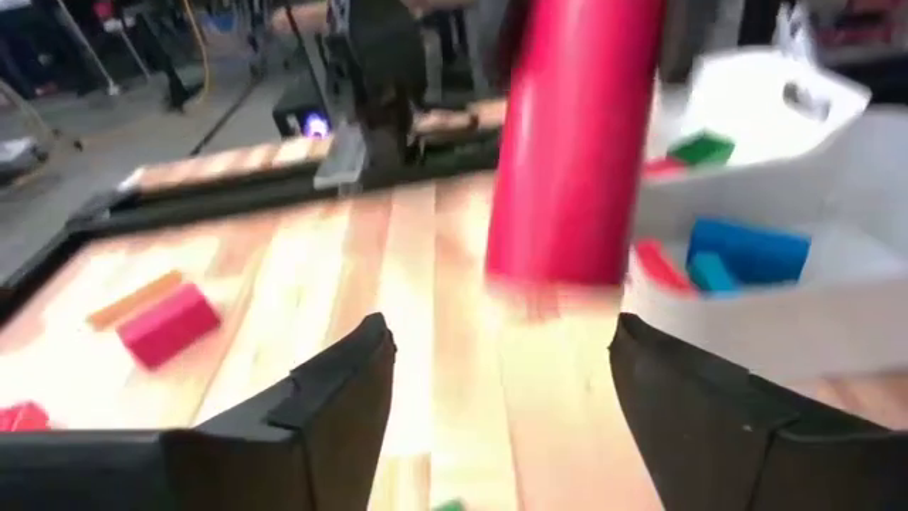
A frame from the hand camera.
(1) If the red block near (168, 327) is dragged toward the small green plastic toy brick near (707, 149), which side of the red block near (168, 327) trails, right or left?
Solution: left
(2) Loading items starting from the right side of the image, is the small green plastic toy brick near (707, 149) loaded after or before the red block near (168, 327)?
Solution: before
(3) Working up from the photo's lower edge, would the red block near (168, 327) be met later than the small green plastic toy brick near (707, 149)?
Solution: no
